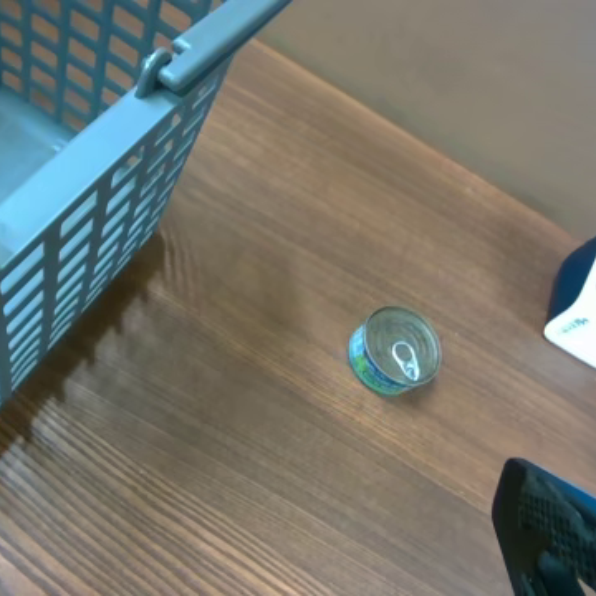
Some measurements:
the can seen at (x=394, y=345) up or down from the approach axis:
down
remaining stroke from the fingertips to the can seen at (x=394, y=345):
33.5 centimeters
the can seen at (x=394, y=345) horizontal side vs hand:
right
